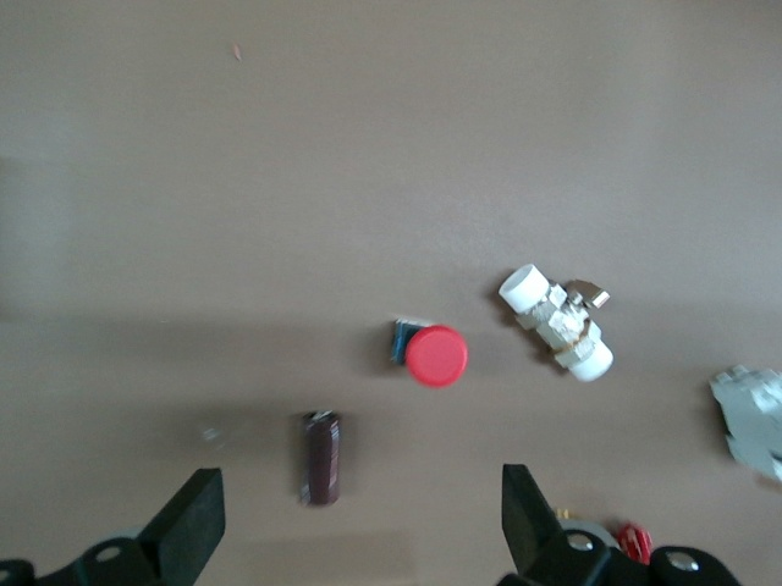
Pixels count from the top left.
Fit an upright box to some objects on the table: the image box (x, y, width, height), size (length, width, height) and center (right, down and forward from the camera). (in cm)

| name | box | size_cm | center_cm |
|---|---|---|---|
| dark brown cylinder | [301, 410, 40, 95] | [6.8, 2.7, 2.1] | [-5.1, 11.8, 34.2] |
| white metal valve | [500, 264, 113, 118] | [10.0, 5.7, 4.2] | [12.8, 1.7, 35.6] |

